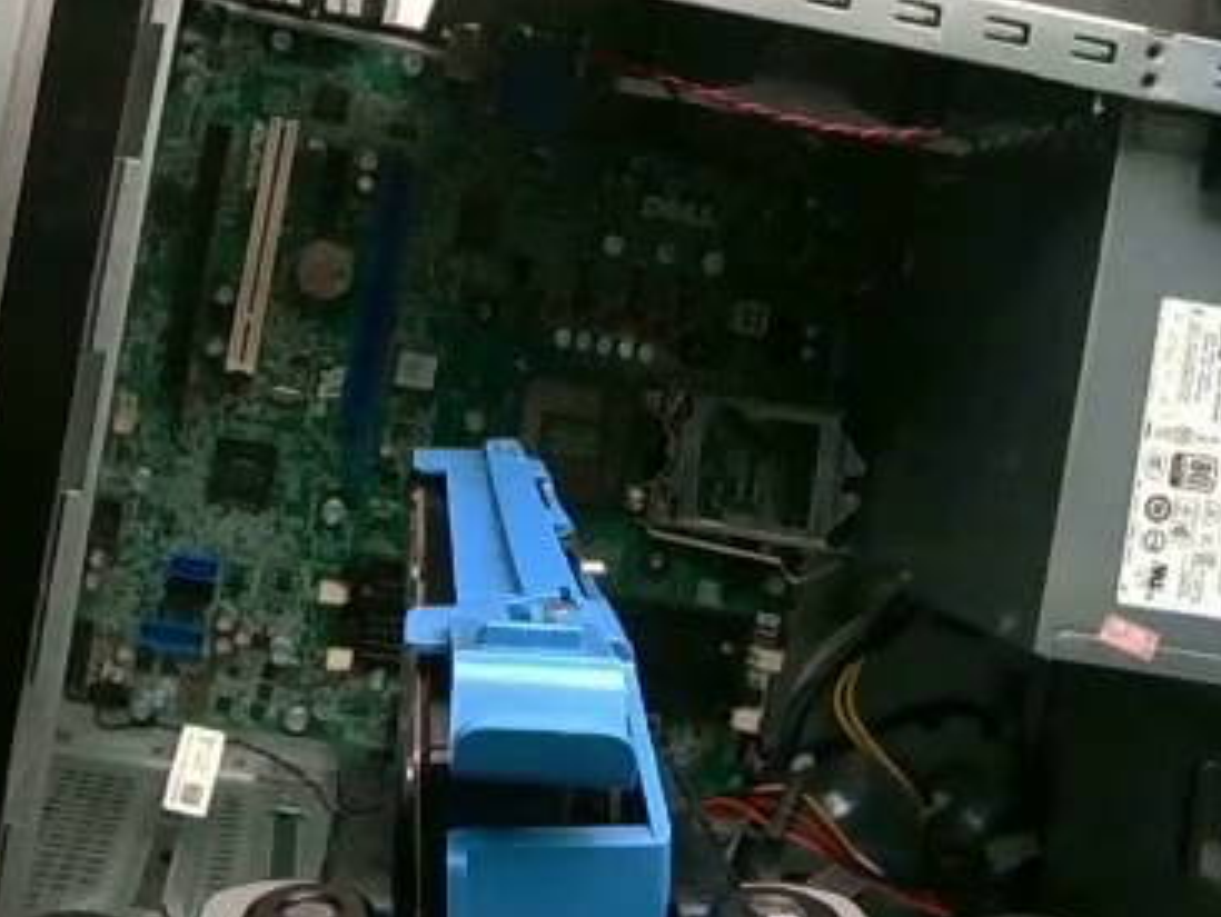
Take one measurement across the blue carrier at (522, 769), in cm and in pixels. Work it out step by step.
True span ≈ 1.9 cm
Endpoints: (447, 777), (656, 757)
Span in the image = √((656 - 447)² + (777 - 757)²) = 210 px
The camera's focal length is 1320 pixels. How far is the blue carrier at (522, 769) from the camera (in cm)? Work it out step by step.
Depth = focal length · true span / span in the image = 1320 · 1.9 / 210 = 11.9 cm
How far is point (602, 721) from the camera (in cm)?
12.0
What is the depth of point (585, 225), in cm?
45.8
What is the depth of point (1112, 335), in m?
0.327
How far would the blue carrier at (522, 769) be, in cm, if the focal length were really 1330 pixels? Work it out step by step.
Depth = focal length · true span / span in the image = 1330 · 1.9 / 210 = 12.0 cm
